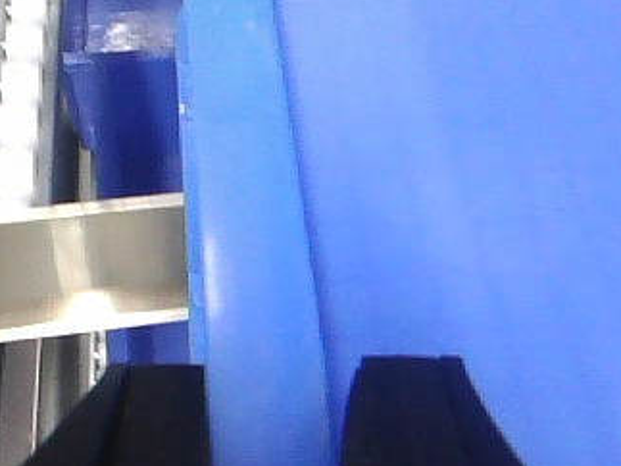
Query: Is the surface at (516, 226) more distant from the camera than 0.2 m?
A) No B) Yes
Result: B
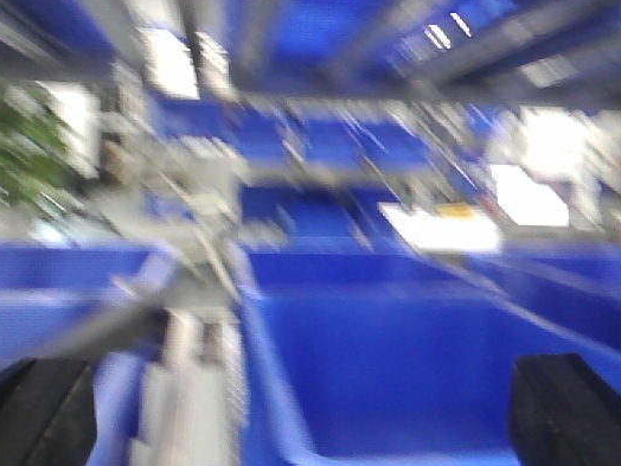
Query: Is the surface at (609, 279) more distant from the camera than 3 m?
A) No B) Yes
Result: A
